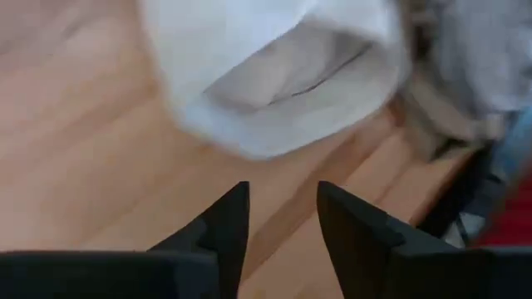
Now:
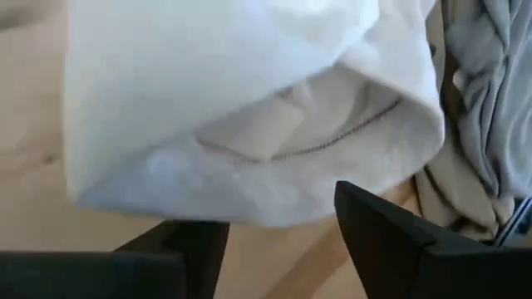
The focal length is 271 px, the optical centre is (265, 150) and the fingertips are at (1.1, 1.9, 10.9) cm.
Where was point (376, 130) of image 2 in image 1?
[353, 70]
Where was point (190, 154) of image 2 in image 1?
[210, 110]
